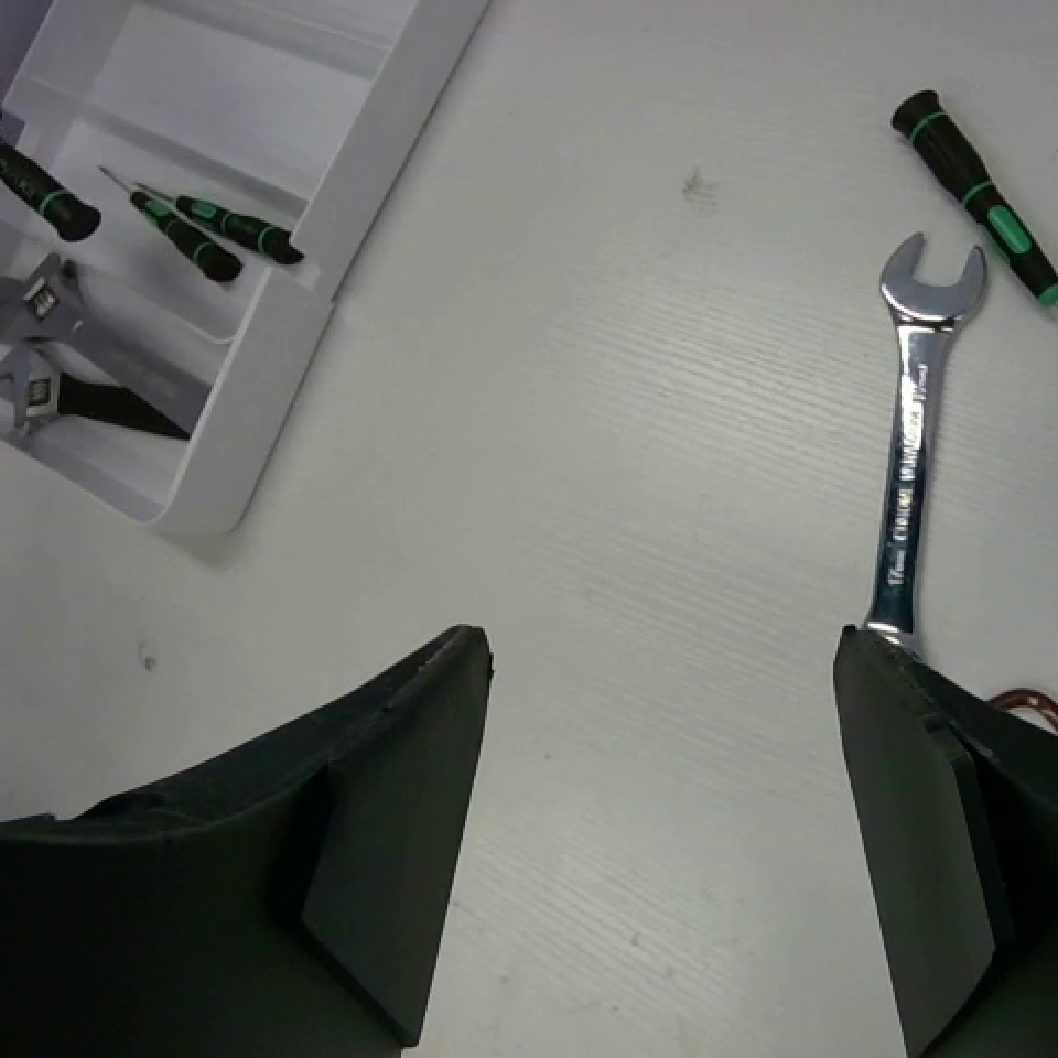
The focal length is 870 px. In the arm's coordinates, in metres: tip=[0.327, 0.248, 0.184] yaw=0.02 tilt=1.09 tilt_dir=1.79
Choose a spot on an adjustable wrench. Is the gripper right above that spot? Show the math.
Adjustable wrench: at (115, 406)
Where the gripper would land: (839, 676)
Offset right in the picture ≈ -0.377 m
Offset up in the picture ≈ 0.146 m
Picture right, in the arm's axes = (cos(yaw), sin(yaw)) = (cos(0.02), sin(0.02)) = (1.000, 0.020)
Picture up, in the arm's axes = (-sin(yaw), cos(yaw)) = (-0.020, 1.000)
Move = offset right × picture right + offset up × picture up = -0.377 × (1.000, 0.020) + 0.146 × (-0.020, 1.000) = (-0.380, 0.138) m
Goal = tip + move = (0.327, 0.248) + (-0.380, 0.138) = (-0.053, 0.386) m
Distance to move = √((-0.380)² + 0.138²) = 0.404 m
Lined up (within 0.02 m)? 0.404 ≥ 0.02, so no
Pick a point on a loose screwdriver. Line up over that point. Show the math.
Loose screwdriver: at (979, 199)
Where the gripper would land: (839, 676)
Offset right in the picture ≈ 0.060 m
Offset up in the picture ≈ 0.169 m
Picture right, in the arm's axes = (cos(yaw), sin(yaw)) = (cos(0.02), sin(0.02)) = (1.000, 0.020)
Picture up, in the arm's axes = (-sin(yaw), cos(yaw)) = (-0.020, 1.000)
Move = offset right × picture right + offset up × picture up = 0.060 × (1.000, 0.020) + 0.169 × (-0.020, 1.000) = (0.057, 0.170) m
Goal = tip + move = (0.327, 0.248) + (0.057, 0.170) = (0.384, 0.418) m
Distance to move = √(0.057² + 0.170²) = 0.179 m
Lined up already (within 0.02 m)? 0.179 ≥ 0.02, so no
